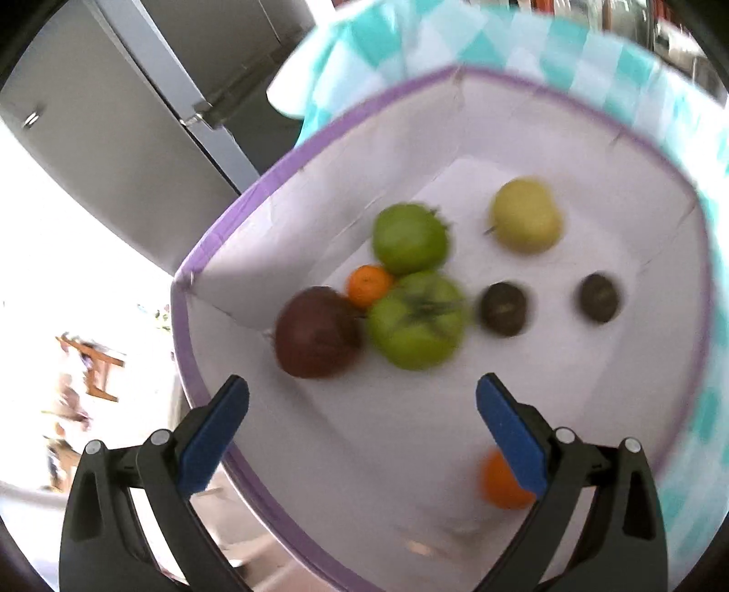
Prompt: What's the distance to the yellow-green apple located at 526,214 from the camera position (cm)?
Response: Around 18.3 cm.

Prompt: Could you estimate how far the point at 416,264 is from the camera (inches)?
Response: Around 8.1 in.

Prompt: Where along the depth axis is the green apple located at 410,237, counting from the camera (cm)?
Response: Around 19.8 cm.

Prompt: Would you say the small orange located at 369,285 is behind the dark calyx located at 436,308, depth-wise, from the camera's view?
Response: Yes.

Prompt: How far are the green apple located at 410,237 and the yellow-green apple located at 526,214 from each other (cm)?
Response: Around 9.5 cm.

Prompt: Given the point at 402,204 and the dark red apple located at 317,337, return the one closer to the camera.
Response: The dark red apple located at 317,337.

